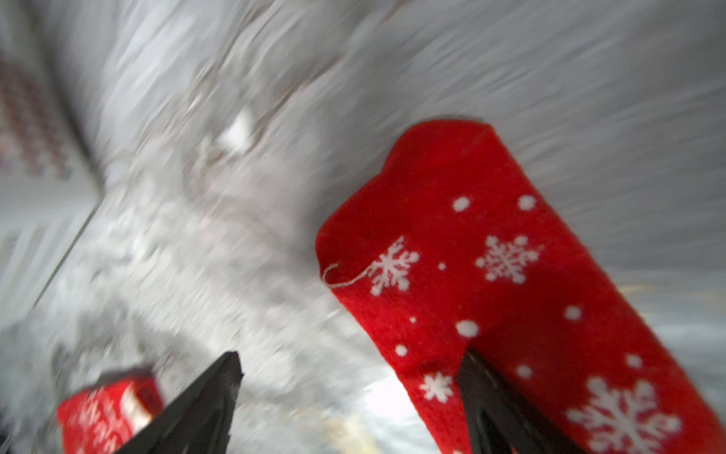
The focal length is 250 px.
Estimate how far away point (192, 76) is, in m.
0.125
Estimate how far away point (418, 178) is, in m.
0.086
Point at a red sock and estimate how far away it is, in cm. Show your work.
Location: (455, 265)
Edges: (417, 409), (598, 266)
Apparent size = sqrt((598 - 417)**2 + (409 - 266)**2) = 231 px
Physical size ~ 7.4 cm
Distance from the camera = focal length * physical size / apparent size = 250 * 7.4 / 231 = 8.0 cm
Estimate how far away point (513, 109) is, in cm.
7.4
